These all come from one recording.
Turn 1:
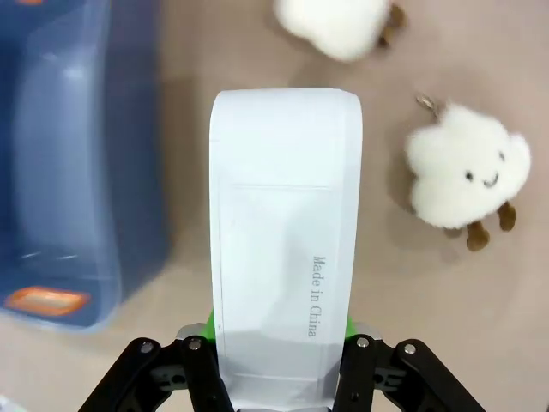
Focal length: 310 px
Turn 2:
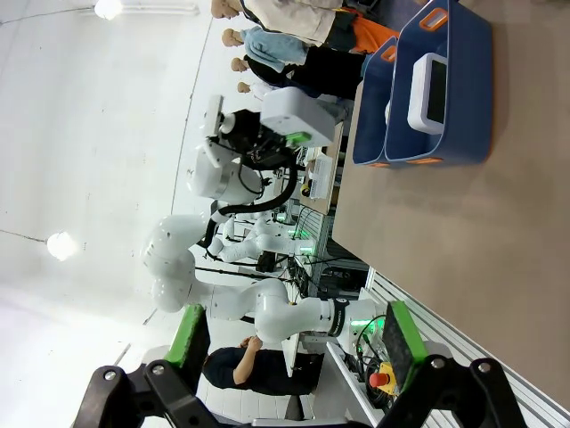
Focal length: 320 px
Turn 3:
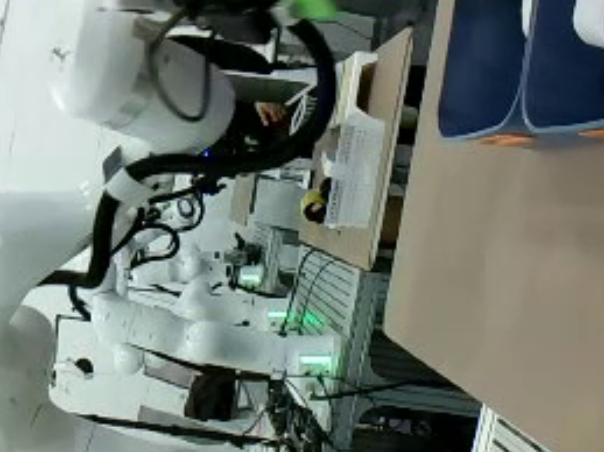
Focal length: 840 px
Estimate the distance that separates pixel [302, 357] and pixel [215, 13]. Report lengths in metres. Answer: Looks like 1.741 metres.
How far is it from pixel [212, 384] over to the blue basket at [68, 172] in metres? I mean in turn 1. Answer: Estimated: 0.248 metres.
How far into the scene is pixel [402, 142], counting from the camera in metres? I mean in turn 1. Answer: 0.207 metres, roughly.
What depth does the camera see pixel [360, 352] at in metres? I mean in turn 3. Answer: I'd estimate 2.086 metres.
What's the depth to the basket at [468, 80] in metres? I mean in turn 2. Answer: Roughly 0.372 metres from the viewpoint.
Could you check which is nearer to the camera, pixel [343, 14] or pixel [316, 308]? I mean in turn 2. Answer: Pixel [316, 308], by the look of it.
